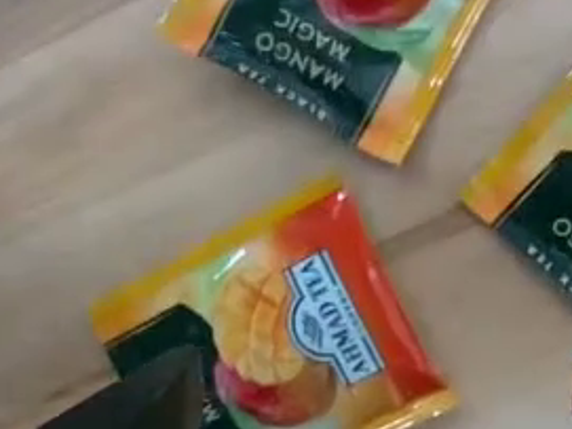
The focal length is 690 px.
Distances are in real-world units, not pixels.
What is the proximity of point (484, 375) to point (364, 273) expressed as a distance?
0.149 ft

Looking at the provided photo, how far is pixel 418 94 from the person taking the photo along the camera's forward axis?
182 mm

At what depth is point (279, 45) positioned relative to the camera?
186mm

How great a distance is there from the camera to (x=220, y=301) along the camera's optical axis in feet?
0.663

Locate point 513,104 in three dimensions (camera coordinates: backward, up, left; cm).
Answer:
(-19.4, 3.1, -6.5)

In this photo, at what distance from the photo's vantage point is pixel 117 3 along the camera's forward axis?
21.7 centimetres

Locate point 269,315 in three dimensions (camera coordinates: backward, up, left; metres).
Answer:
(-0.199, -0.030, 0.005)

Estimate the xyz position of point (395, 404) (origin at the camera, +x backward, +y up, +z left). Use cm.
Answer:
(-19.0, -5.4, -3.1)

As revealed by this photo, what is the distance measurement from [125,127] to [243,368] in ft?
0.266

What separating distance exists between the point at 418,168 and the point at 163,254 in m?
0.080

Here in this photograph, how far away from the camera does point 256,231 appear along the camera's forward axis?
202mm

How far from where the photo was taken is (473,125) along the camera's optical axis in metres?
0.196

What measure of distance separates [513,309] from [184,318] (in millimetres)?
96

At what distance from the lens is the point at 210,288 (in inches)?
8.01

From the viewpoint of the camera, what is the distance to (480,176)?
187 millimetres

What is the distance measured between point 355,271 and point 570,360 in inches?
2.62

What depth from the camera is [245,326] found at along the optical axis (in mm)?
200

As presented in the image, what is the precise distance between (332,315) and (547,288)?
0.203ft
